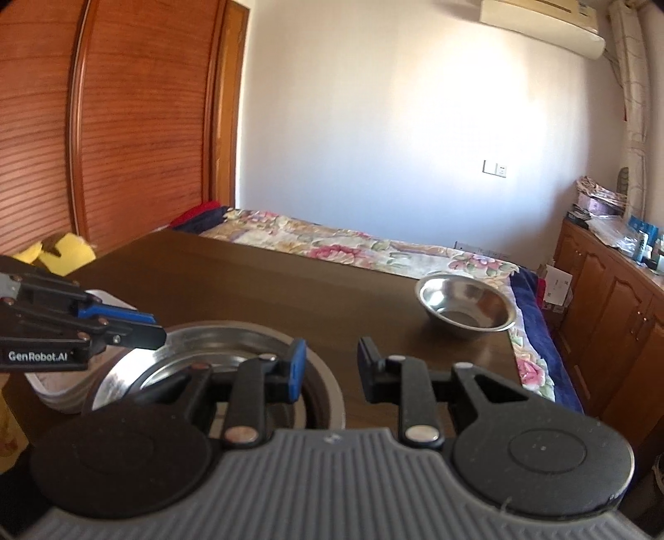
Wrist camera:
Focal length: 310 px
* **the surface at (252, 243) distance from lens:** 123.1 centimetres.
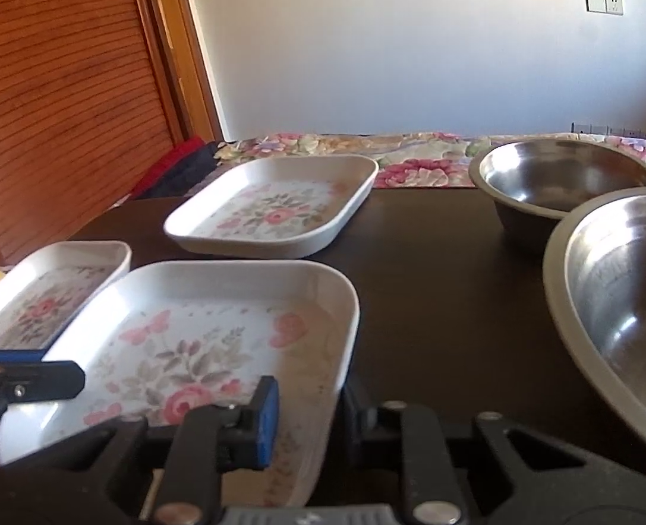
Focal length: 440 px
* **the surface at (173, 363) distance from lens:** 17.7 centimetres.
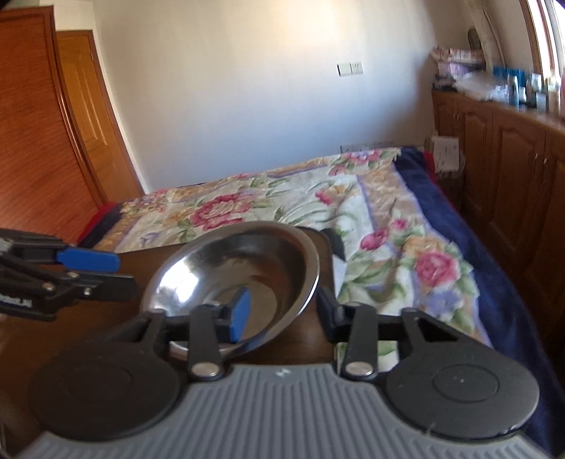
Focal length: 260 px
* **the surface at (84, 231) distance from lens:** 98.4 centimetres.
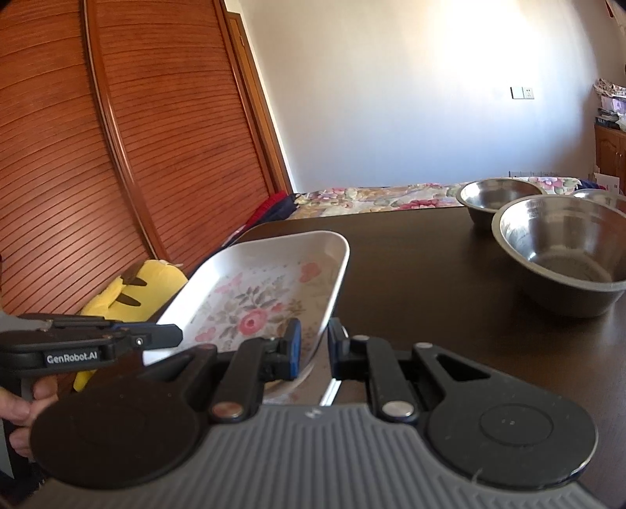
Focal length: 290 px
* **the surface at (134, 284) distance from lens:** 67.0 centimetres.
